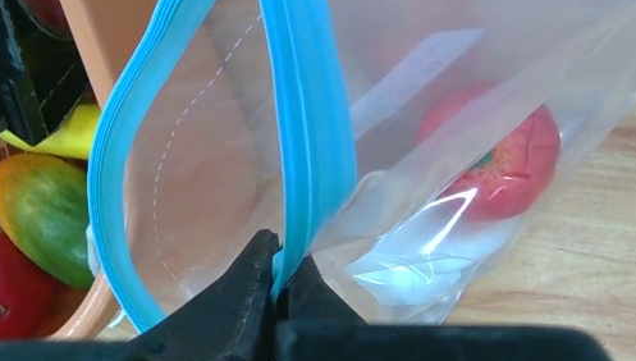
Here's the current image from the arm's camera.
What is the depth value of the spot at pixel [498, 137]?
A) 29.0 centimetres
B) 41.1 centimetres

A

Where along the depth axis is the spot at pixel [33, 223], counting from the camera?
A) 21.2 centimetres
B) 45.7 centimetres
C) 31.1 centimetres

C

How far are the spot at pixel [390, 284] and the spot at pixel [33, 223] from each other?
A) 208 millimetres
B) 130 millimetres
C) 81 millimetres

A

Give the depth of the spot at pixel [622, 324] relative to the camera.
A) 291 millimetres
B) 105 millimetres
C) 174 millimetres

A

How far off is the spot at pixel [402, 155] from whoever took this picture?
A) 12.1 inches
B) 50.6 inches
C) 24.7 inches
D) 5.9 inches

A

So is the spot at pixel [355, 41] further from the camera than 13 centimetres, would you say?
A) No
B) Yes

B

